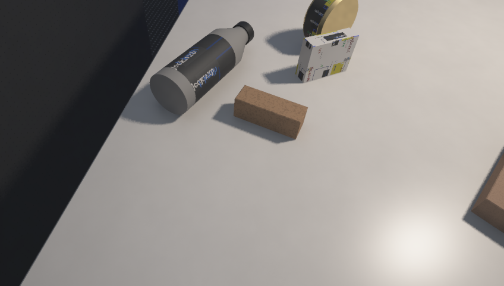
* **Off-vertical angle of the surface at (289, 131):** 0°
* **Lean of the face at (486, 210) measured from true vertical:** 0°
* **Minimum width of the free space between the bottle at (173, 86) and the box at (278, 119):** 0.034 metres
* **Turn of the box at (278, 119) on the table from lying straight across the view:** 24°
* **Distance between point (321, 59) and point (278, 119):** 0.119 metres
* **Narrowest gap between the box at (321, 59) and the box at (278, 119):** 0.074 metres
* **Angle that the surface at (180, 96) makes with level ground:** 89°
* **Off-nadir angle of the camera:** 41°
